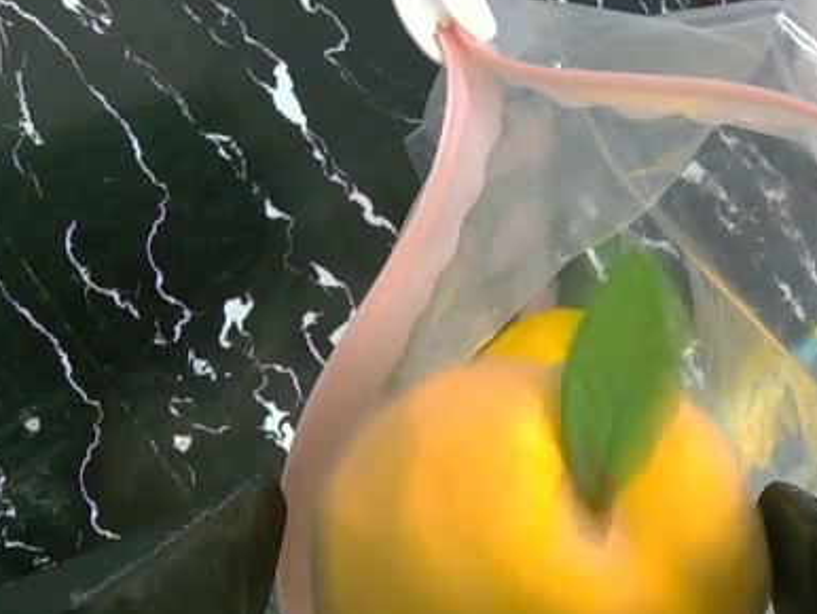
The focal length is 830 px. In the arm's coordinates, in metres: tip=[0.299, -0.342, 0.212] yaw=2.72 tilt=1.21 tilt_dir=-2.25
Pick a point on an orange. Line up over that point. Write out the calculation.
Orange: at (532, 593)
Spot straight below the gripper: (519, 504)
Offset right in the picture: about -0.014 m
Offset up in the picture: about -0.016 m
Picture right, in the arm's axes = (cos(yaw), sin(yaw)) = (cos(2.72), sin(2.72)) = (-0.912, 0.409)
Picture up, in the arm's axes = (-sin(yaw), cos(yaw)) = (-0.409, -0.912)
Move = offset right * picture right + offset up * picture up = -0.014 * (-0.912, 0.409) + (-0.016) * (-0.409, -0.912) = (0.019, 0.009) m
New position = tip + move = (0.299, -0.342) + (0.019, 0.009) = (0.318, -0.333) m
Distance to move = sqrt(0.019^2 + 0.009^2) = 0.021 m
Already lined up (within 0.02 m)? 0.021 >= 0.02, so no
